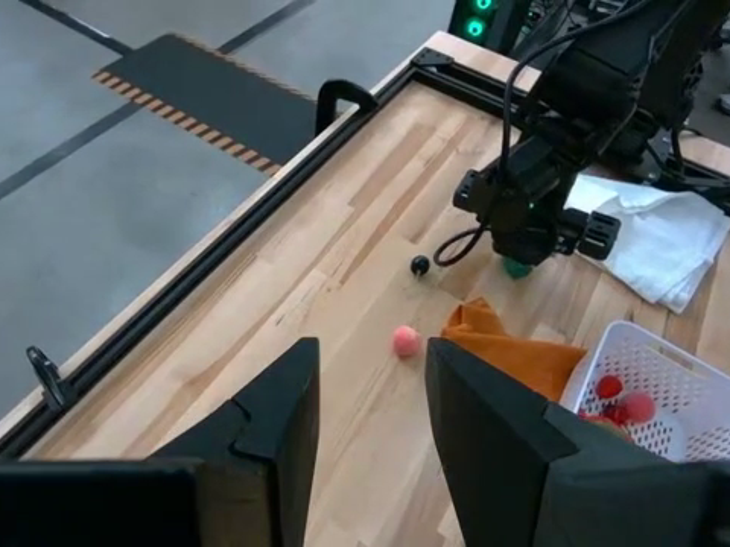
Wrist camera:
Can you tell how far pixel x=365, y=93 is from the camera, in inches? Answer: about 30.7 in
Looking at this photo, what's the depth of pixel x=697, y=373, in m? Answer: about 0.511 m
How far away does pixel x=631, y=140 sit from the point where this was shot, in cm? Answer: about 77.0 cm
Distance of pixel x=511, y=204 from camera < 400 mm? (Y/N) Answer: N
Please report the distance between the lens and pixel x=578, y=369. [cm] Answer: about 54.3 cm
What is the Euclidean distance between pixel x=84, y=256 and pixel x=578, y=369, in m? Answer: about 1.588 m
